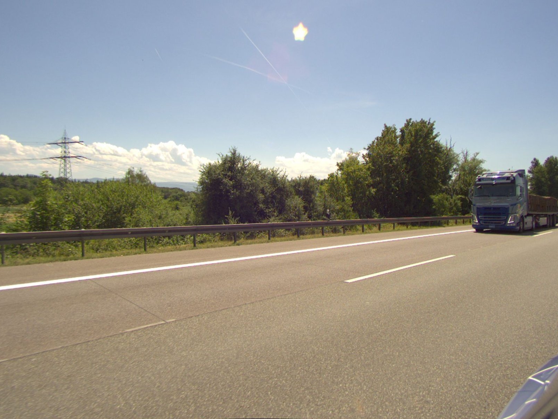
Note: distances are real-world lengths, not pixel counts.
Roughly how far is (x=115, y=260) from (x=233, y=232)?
7816mm

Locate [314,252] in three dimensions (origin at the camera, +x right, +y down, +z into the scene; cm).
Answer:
(112, 134, 1130)

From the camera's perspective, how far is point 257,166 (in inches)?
819

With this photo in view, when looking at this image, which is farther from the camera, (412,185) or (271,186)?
(412,185)

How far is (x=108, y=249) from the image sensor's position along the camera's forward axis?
41.1 feet

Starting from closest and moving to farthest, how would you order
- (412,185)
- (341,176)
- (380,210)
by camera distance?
(341,176) < (412,185) < (380,210)

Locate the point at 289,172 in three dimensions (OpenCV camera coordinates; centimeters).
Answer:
(62, -223, 2166)

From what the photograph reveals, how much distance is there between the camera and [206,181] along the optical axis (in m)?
18.5

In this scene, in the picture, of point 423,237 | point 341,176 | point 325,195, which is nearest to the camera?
point 423,237

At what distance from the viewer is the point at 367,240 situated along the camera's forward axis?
15.3 metres

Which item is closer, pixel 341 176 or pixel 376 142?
pixel 341 176

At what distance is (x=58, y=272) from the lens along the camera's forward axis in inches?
300

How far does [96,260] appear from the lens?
9.21 m

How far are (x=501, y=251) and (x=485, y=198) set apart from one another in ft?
39.6

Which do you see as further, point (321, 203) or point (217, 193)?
point (321, 203)

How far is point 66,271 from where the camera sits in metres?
7.69

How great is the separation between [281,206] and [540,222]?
1958 centimetres

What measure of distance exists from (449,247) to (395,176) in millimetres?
19876

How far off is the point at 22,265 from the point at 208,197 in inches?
424

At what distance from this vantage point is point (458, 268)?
867 centimetres

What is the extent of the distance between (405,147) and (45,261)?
3302 cm

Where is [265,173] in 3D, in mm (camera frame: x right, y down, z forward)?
(-861, -2159, 21181)

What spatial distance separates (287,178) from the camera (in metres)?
23.4
